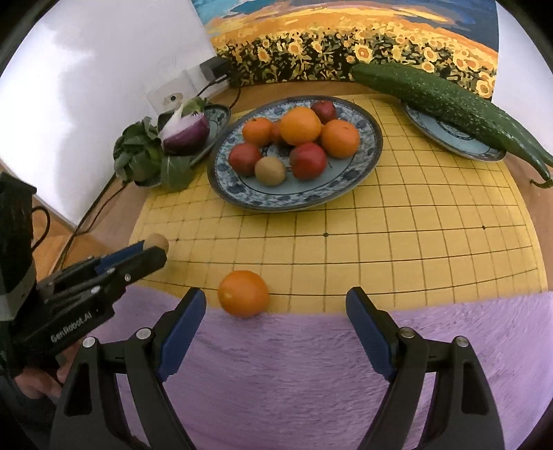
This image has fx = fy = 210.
**Question:** I need to know whether the loose orange at (244,293) is too wide for fingers that open to 60 mm. Is it? Yes or no?
**Answer:** No.

**Question:** Horizontally in the image, is the loose orange at (244,293) on the left or the right of the blue patterned fruit plate at (370,138)?
**Answer:** Left.

**Question:** I need the image direction: is the loose orange at (244,293) up or down from the blue patterned fruit plate at (370,138) in this shot?
**Answer:** Down.

